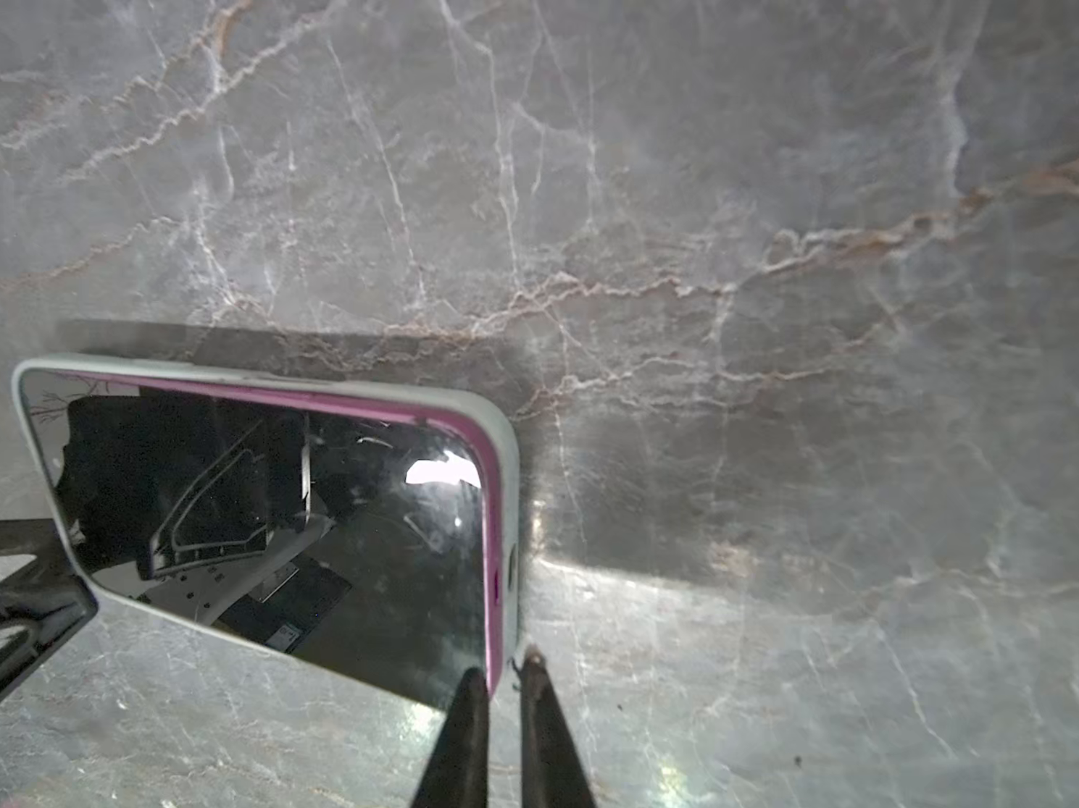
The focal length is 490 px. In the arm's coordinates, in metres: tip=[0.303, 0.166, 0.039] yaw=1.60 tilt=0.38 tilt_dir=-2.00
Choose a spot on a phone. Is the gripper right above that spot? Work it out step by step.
Phone: pixel (292, 514)
Going straight down, the gripper lands at: (535, 600)
Offset right in the image ≈ -0.058 m
Offset up in the image ≈ 0.019 m
Image right, in the arm's axes = (cos(yaw), sin(yaw)) = (cos(1.60), sin(1.60)) = (-0.029, 1.000)
Image up, in the arm's axes = (-sin(yaw), cos(yaw)) = (-1.000, -0.029)
Move = offset right × image right + offset up × image up = -0.058 × (-0.029, 1.000) + 0.019 × (-1.000, -0.029) = (-0.017, -0.059) m
Goal = tip + move = (0.303, 0.166) + (-0.017, -0.059) = (0.286, 0.107) m
Distance to move = √((-0.017)² + (-0.059)²) = 0.061 m
Lined up (within 0.02 m)? 0.061 ≥ 0.02, so no
